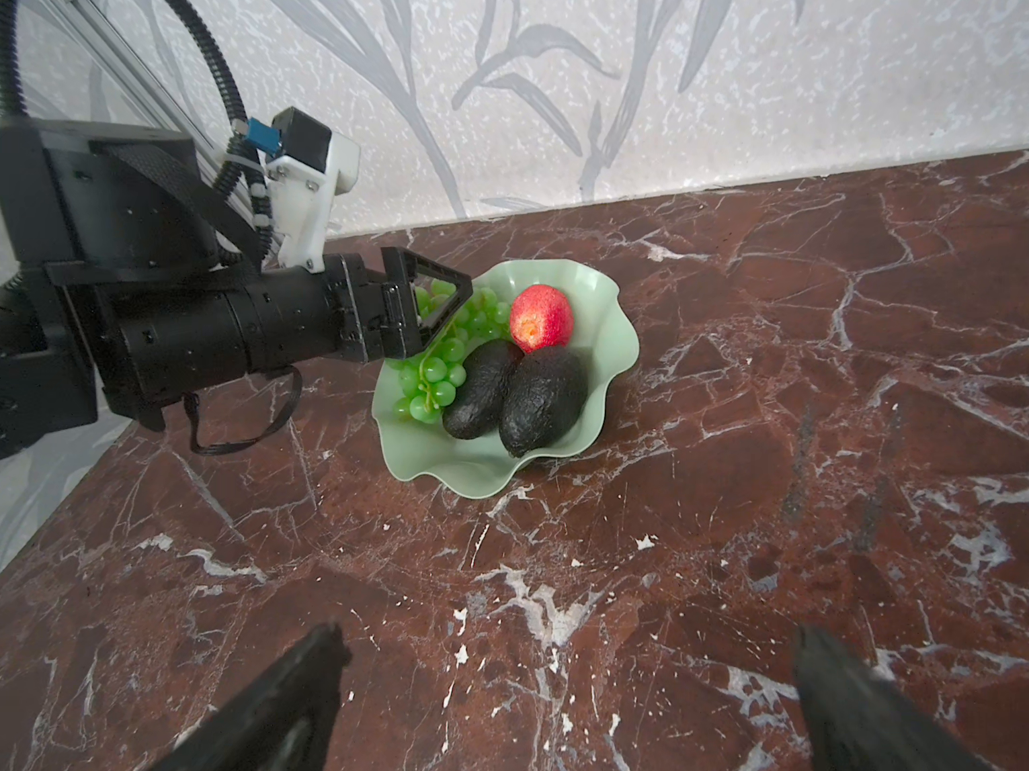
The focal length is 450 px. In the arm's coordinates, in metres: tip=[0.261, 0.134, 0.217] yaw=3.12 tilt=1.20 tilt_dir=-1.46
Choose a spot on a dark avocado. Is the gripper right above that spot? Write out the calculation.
Dark avocado: at (473, 413)
Where the gripper would land: (677, 743)
Offset right in the picture ≈ -0.123 m
Offset up in the picture ≈ 0.202 m
Picture right, in the arm's axes = (cos(yaw), sin(yaw)) = (cos(3.12), sin(3.12)) = (-1.000, 0.022)
Picture up, in the arm's axes = (-sin(yaw), cos(yaw)) = (-0.022, -1.000)
Move = offset right × picture right + offset up × picture up = -0.123 × (-1.000, 0.022) + 0.202 × (-0.022, -1.000) = (0.119, -0.205) m
Goal = tip + move = (0.261, 0.134) + (0.119, -0.205) = (0.380, -0.071) m
Distance to move = √(0.119² + (-0.205)²) = 0.237 m
Lined up (within 0.02 m)? 0.237 ≥ 0.02, so no
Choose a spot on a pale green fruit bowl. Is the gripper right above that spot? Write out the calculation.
Pale green fruit bowl: at (473, 466)
Where the gripper would land: (677, 743)
Offset right in the picture ≈ -0.127 m
Offset up in the picture ≈ 0.166 m
Picture right, in the arm's axes = (cos(yaw), sin(yaw)) = (cos(3.12), sin(3.12)) = (-1.000, 0.022)
Picture up, in the arm's axes = (-sin(yaw), cos(yaw)) = (-0.022, -1.000)
Move = offset right × picture right + offset up × picture up = -0.127 × (-1.000, 0.022) + 0.166 × (-0.022, -1.000) = (0.123, -0.169) m
Goal = tip + move = (0.261, 0.134) + (0.123, -0.169) = (0.384, -0.035) m
Distance to move = √(0.123² + (-0.169)²) = 0.209 m
Lined up (within 0.02 m)? 0.209 ≥ 0.02, so no
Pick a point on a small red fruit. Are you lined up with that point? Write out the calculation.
Small red fruit: at (540, 309)
Where the gripper would land: (677, 743)
Offset right in the picture ≈ -0.059 m
Offset up in the picture ≈ 0.272 m
Picture right, in the arm's axes = (cos(yaw), sin(yaw)) = (cos(3.12), sin(3.12)) = (-1.000, 0.022)
Picture up, in the arm's axes = (-sin(yaw), cos(yaw)) = (-0.022, -1.000)
Move = offset right × picture right + offset up × picture up = -0.059 × (-1.000, 0.022) + 0.272 × (-0.022, -1.000) = (0.053, -0.273) m
Goal = tip + move = (0.261, 0.134) + (0.053, -0.273) = (0.314, -0.139) m
Distance to move = √(0.053² + (-0.273)²) = 0.278 m
Lined up (within 0.02 m)? 0.278 ≥ 0.02, so no
